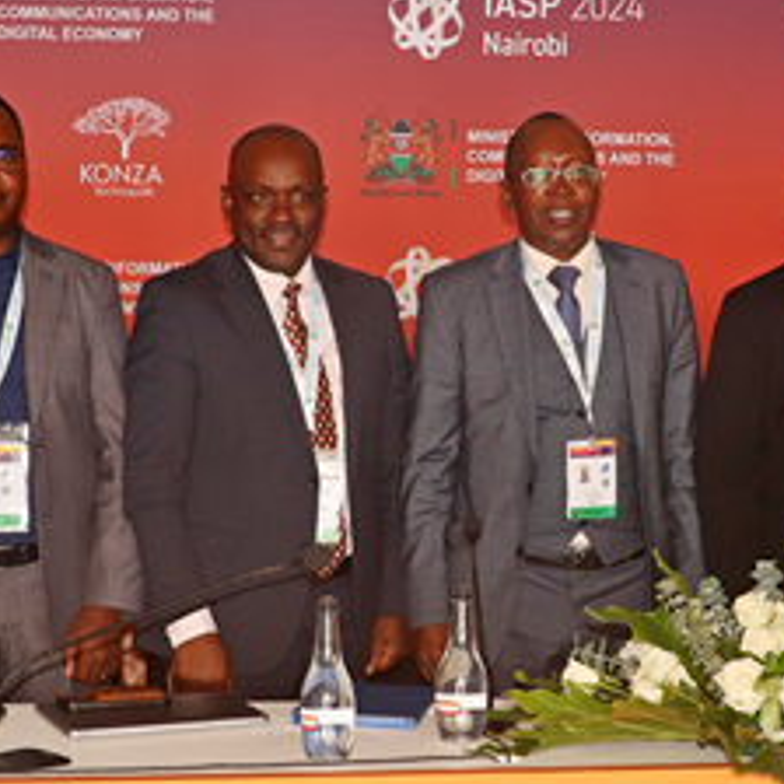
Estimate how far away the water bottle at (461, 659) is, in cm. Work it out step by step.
Edge pixels: (462, 584), (461, 754)
Physical size ~ 26.2 cm
Size in the image = sqrt((462 - 461)**2 + (754 - 584)**2) = 170 px
Focal length ~ 1630 px
Depth = focal length * physical size / size in the image = 1630 * 26.2 / 170 = 251.2 cm
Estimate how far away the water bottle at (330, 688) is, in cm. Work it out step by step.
Edge pixels: (327, 595), (326, 762)
Physical size ~ 24.8 cm
Size in the image = sqrt((327 - 326)**2 + (762 - 595)**2) = 167 px
Depth = focal length * physical size / size in the image = 1630 * 24.8 / 167 = 242.1 cm
